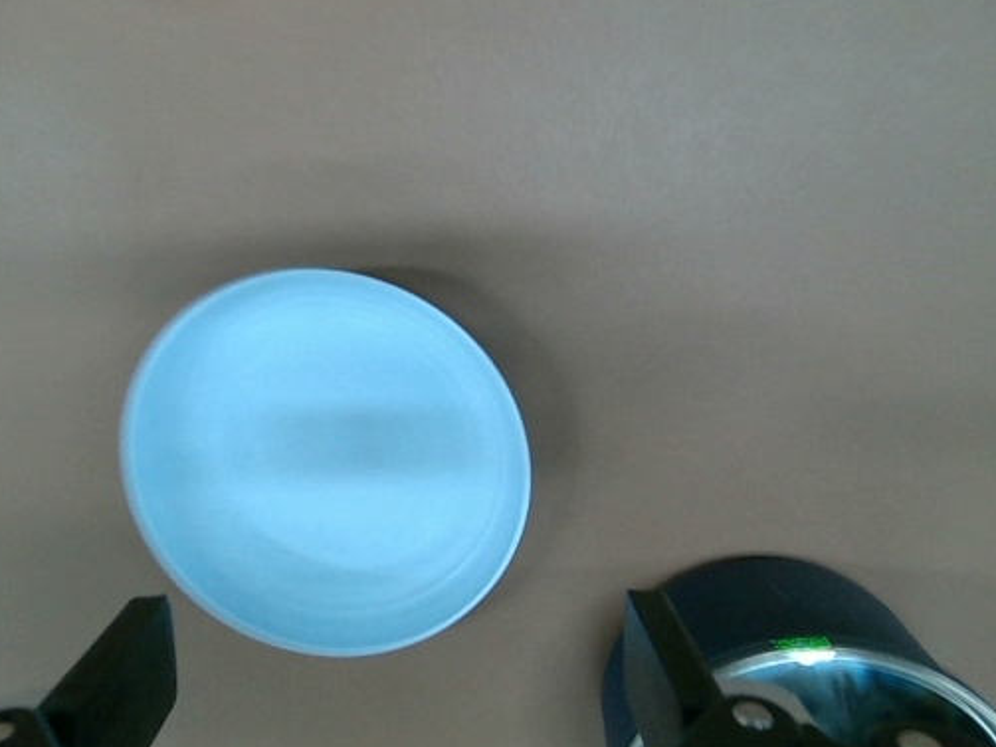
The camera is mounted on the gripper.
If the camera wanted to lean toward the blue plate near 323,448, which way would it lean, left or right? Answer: left
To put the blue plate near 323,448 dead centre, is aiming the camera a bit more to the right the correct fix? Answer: no
